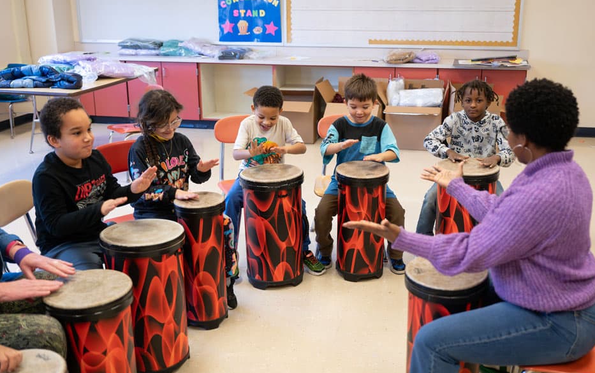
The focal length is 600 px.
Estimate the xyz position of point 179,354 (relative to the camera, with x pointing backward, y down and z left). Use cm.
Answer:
(-237, 66, 47)

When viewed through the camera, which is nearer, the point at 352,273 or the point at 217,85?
the point at 352,273

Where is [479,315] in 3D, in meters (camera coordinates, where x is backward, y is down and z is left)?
(-1.72, 0.37, -0.52)

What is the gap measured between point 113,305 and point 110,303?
0.01 meters

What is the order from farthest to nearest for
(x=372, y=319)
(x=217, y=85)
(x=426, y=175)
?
(x=217, y=85)
(x=372, y=319)
(x=426, y=175)

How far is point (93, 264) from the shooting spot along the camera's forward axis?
7.68 feet

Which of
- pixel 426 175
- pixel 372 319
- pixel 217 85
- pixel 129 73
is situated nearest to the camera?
pixel 426 175

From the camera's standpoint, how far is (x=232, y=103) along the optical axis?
6927 mm

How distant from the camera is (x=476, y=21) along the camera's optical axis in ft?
19.8

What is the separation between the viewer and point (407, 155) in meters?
5.56

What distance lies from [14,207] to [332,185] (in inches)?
62.0

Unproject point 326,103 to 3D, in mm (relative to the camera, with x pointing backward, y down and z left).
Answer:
(-6100, -843, -292)

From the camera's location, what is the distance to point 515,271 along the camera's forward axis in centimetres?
168

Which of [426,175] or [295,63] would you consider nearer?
[426,175]

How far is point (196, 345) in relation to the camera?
2.58m

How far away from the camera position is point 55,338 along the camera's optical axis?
1.77 meters

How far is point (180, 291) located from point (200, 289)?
1.02ft

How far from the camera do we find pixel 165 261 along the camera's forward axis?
2.23 m

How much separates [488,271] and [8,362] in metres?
1.43

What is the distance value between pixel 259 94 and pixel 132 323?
1.40 meters

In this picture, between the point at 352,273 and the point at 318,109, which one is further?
the point at 318,109

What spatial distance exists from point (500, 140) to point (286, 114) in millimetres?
3010

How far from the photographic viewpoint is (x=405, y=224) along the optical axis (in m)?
3.89
